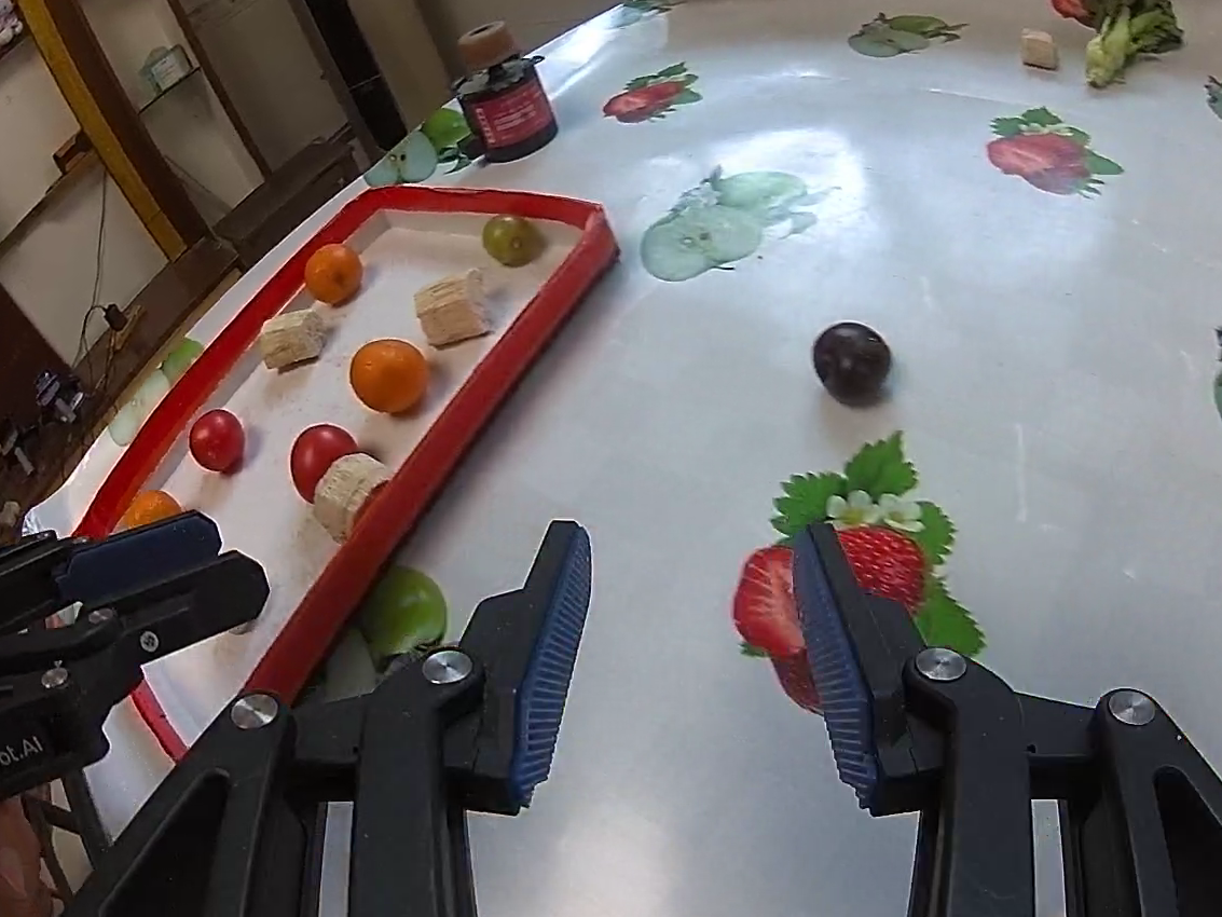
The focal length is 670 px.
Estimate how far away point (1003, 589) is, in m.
0.17
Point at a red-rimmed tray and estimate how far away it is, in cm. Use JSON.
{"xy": [447, 452], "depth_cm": 23.6}
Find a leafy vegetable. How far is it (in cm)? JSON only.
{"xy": [1128, 22], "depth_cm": 34.3}
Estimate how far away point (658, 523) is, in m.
0.21
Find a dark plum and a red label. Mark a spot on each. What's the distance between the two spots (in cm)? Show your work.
Dark plum: pixel (850, 364), depth ≈ 21.6 cm
Red label: pixel (508, 103), depth ≈ 39.6 cm
Gap in the image plane ≈ 24.1 cm
Depth gap = 39.6 - 21.6 = 18.0 cm
Straight-line distance = √(gap in the image plane² + depth gap²) = √(24.1² + 18.0²) = 30.1 cm
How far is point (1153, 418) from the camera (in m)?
0.19
